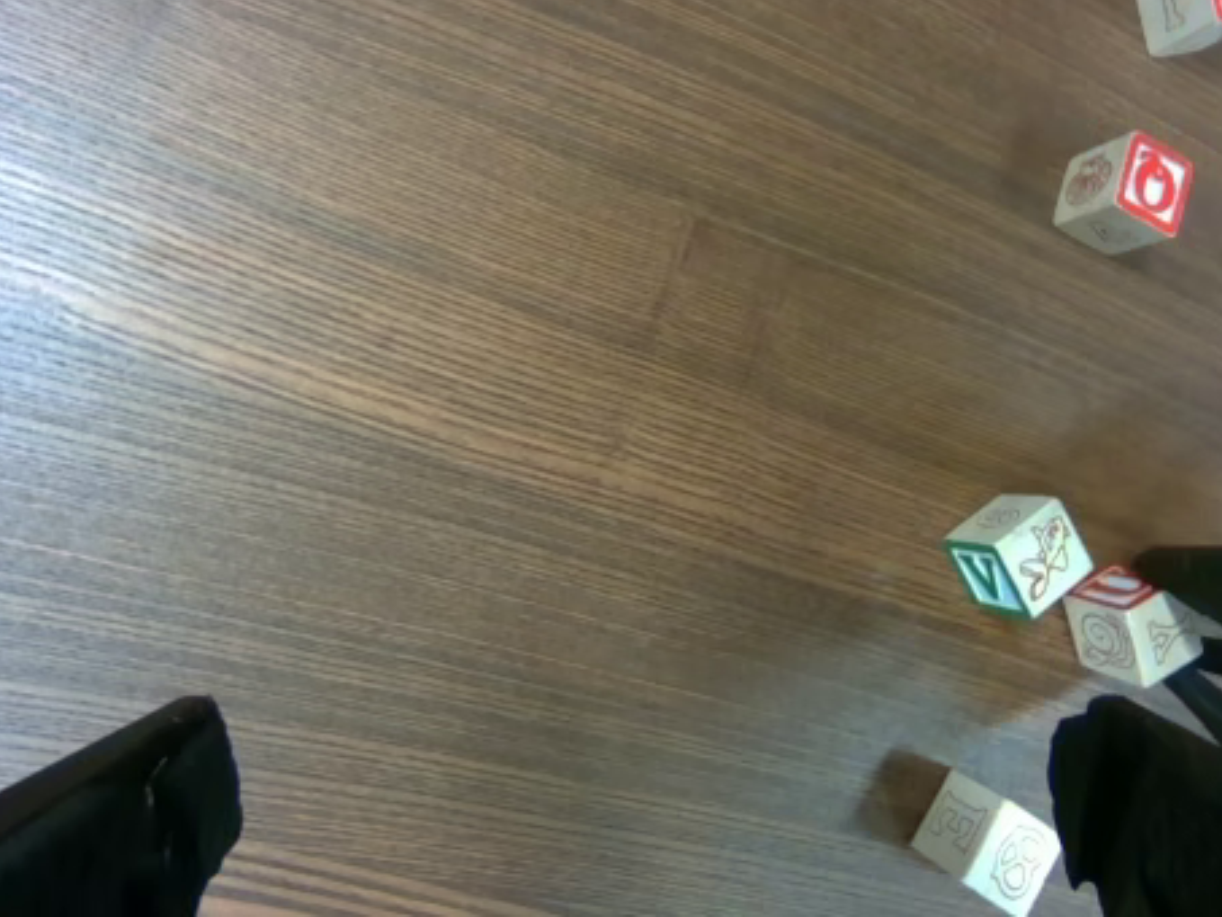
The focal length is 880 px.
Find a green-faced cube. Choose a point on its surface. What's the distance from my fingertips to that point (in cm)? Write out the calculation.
Where the fingertips would meet: pixel (646, 744), depth ≈ 9.5 cm
Green-faced cube: pixel (1018, 554), depth ≈ 28.5 cm
Ahead = object depth - fingertip depth = 28.5 - 9.5 = 19.0 cm
Right of the fingertips ≈ 11.9 cm
Down from the fingertips ≈ 0.5 cm
Total distance = √(ahead² + right² + down²) = √(19.0² + 11.9² + 0.5²) = 22.4 cm
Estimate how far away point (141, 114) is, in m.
0.242
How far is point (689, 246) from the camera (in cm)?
28.8
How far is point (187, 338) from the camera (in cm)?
24.2
